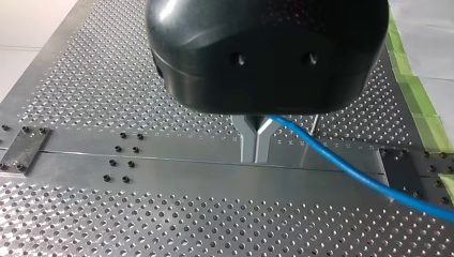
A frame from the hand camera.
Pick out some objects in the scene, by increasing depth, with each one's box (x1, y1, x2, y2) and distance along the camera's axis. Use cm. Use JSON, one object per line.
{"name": "metal bracket plate", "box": [0, 126, 50, 176], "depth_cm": 53.2}
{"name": "green tape", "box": [385, 10, 454, 152], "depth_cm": 60.7}

